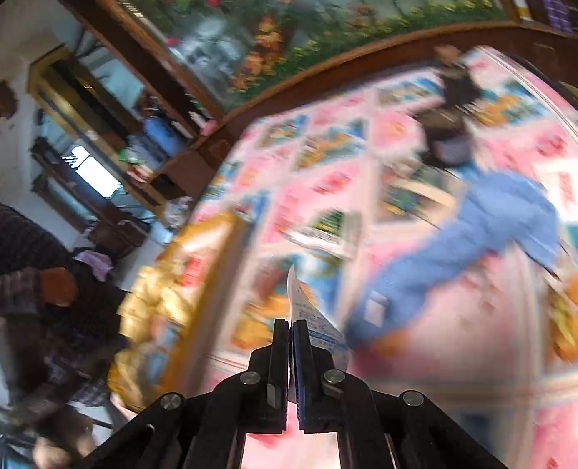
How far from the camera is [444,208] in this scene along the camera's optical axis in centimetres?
20.4

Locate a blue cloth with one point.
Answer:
[480,244]

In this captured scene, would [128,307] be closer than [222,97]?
Yes

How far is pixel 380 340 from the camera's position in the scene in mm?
178

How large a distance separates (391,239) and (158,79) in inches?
71.98

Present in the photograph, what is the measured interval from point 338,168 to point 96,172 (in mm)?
4865

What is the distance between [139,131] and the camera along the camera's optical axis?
63.11 inches

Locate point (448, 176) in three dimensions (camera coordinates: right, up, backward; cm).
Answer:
(16.5, 6.4, -22.7)

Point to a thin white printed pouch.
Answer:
(313,310)

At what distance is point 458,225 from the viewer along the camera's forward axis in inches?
6.28

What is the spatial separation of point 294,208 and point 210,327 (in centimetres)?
19.2

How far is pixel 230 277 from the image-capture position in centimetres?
31.9

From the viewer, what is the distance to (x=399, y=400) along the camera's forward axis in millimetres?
63

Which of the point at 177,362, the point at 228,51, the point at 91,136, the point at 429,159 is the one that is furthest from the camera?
the point at 91,136

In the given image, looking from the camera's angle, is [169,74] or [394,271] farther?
[169,74]

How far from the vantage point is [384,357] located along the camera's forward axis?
6.57 inches

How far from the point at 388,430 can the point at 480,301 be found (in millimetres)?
146

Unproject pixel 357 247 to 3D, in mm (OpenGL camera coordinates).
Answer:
(69, -12, -250)

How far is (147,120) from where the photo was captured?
152.3cm
